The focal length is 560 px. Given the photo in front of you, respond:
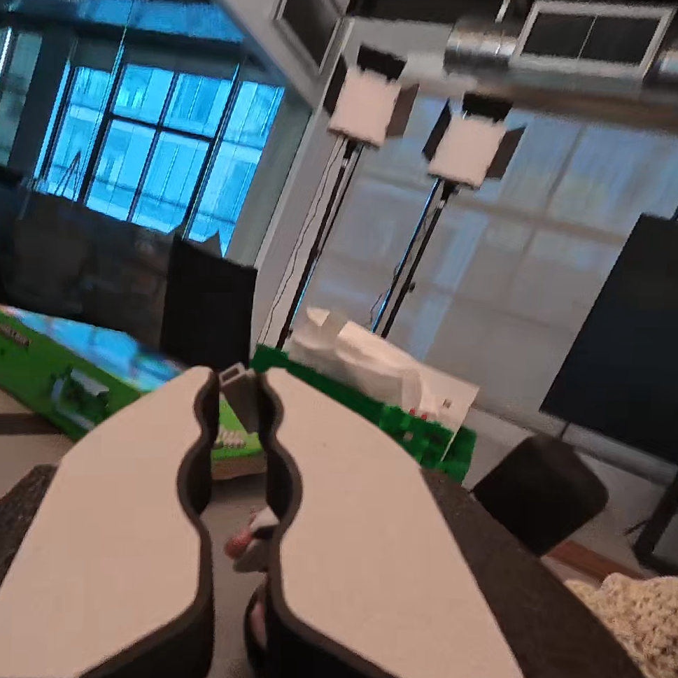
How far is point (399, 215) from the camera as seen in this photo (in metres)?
4.790

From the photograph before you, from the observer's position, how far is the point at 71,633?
59 millimetres

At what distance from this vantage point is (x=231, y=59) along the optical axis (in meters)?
4.841

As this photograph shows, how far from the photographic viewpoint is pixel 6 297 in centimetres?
330.3

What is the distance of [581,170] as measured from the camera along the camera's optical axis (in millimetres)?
4419

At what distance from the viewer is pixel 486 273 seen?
452.7cm

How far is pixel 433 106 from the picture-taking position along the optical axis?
4740 millimetres

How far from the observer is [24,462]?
1.358ft

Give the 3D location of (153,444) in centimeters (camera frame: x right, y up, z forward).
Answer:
(-3.4, -1.9, 9.4)

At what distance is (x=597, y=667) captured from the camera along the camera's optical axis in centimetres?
6.7
